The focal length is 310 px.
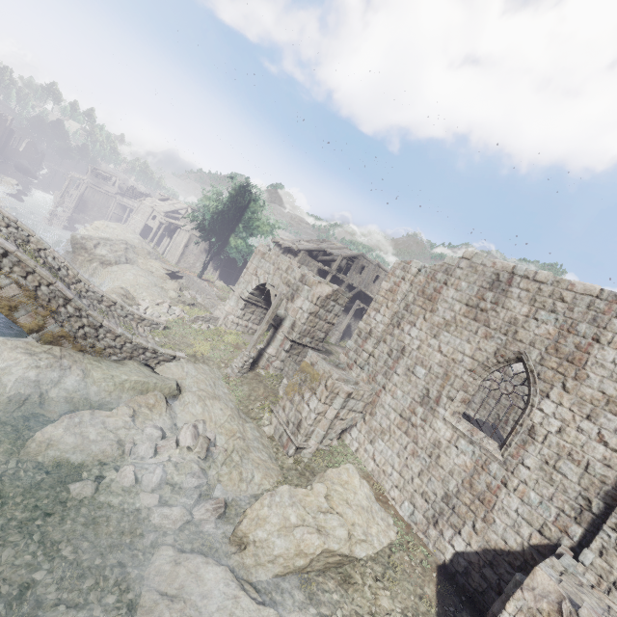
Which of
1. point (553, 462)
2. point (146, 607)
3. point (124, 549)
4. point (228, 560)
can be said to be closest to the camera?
point (146, 607)

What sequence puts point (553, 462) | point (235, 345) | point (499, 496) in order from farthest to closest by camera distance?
point (235, 345)
point (499, 496)
point (553, 462)

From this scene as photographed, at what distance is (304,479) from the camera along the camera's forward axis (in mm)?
11047

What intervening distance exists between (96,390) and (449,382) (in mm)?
12750

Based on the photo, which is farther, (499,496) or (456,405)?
(456,405)

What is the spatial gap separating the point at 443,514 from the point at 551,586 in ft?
13.2

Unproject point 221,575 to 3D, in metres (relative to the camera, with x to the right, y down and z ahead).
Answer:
(-1.99, 6.08, 7.04)

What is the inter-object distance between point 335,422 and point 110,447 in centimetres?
776

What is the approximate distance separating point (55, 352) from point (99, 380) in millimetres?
2000

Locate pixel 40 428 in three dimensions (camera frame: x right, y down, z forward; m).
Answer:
(-8.09, 3.63, 9.33)

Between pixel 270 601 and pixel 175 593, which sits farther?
pixel 270 601

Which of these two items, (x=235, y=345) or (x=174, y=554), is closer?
(x=174, y=554)

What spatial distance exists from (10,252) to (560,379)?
17497 millimetres

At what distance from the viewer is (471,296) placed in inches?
463

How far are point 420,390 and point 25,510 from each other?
12010mm

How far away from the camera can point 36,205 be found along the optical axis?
47.1 m

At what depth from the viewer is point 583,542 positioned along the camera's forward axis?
778 centimetres

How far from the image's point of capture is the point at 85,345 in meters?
12.3

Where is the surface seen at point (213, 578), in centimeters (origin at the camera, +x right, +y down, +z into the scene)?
(-213, 607, 693)

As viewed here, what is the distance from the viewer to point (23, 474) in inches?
310

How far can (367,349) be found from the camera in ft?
45.2

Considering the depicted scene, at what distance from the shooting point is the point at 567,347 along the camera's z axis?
9297 mm

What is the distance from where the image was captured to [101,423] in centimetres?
970
